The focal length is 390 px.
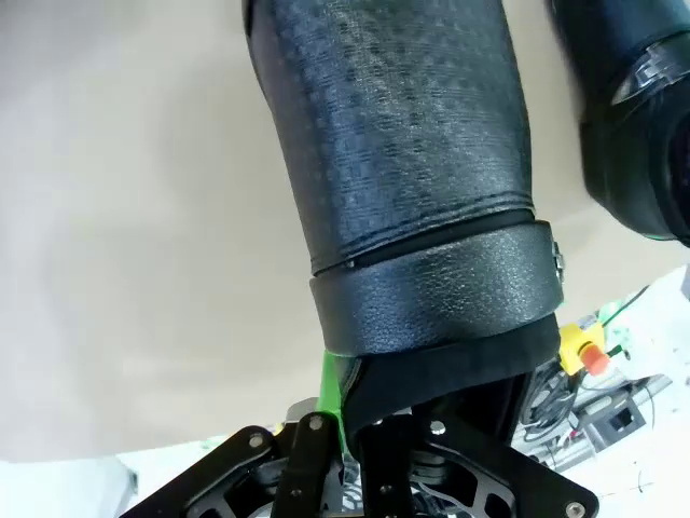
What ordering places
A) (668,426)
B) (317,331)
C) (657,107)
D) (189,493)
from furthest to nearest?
(668,426), (317,331), (657,107), (189,493)

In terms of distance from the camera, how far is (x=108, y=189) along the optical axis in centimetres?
20.2

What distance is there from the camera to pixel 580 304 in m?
0.329

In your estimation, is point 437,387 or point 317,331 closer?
point 437,387

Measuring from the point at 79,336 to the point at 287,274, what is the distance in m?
0.176

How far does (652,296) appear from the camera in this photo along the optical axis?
0.491 meters

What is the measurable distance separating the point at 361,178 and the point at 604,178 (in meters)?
0.218

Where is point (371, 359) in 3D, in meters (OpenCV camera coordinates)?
(0.006, 0.026, 0.104)

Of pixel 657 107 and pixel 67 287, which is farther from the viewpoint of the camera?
pixel 67 287

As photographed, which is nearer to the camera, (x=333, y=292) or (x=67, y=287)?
(x=333, y=292)

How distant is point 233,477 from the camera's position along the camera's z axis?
0.288ft

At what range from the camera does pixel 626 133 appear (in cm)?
17.9

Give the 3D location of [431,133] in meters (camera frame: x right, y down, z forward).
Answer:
(0.022, -0.034, 0.096)

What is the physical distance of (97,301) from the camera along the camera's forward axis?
0.239m

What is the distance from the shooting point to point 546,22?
0.190m

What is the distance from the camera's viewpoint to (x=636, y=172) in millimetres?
186

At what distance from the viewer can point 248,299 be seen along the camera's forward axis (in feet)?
0.854

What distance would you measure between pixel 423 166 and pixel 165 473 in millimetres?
561

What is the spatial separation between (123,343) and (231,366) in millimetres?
87

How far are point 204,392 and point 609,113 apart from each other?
35.7 centimetres

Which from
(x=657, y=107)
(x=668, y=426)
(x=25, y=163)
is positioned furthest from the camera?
(x=668, y=426)

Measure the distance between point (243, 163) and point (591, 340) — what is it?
522mm

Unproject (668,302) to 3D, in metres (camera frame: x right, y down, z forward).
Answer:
(0.511, 0.059, 0.471)
